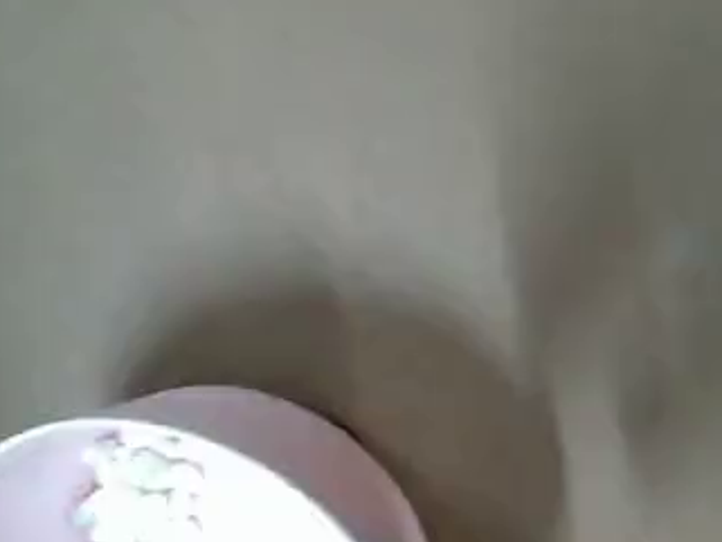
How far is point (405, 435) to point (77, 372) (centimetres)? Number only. 8.5
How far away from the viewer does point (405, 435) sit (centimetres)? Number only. 19.6
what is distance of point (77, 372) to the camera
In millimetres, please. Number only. 220
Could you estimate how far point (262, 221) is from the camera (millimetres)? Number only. 193
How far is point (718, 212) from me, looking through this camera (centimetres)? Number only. 16.2
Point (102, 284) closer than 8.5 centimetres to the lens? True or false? false
